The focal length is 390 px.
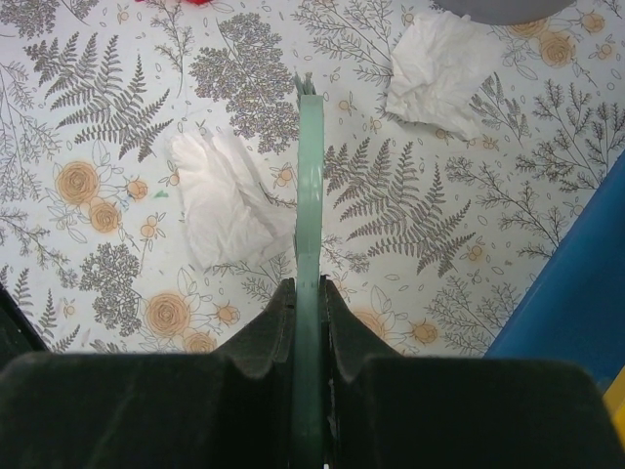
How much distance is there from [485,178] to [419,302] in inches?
4.81

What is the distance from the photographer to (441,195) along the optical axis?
0.333 metres

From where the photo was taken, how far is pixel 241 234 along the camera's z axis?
328 millimetres

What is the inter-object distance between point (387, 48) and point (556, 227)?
214 mm

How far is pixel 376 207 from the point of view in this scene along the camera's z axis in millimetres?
336

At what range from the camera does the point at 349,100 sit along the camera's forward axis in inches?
13.33

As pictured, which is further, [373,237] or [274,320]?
[373,237]

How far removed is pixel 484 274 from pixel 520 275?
3.0cm

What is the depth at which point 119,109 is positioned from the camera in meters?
0.349

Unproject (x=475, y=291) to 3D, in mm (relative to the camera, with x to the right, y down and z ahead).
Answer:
(140, 46, 330)

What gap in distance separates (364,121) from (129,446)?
336mm

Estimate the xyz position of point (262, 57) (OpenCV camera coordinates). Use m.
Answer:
(-0.046, -0.163, 0.343)

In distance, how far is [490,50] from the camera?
1.084ft

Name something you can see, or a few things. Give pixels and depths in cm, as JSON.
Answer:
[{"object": "brush", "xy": [310, 195], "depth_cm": 14.5}]

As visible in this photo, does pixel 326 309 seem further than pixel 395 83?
No

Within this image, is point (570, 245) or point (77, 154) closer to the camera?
point (570, 245)

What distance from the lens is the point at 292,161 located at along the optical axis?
0.340 meters

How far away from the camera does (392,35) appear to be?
0.338 meters
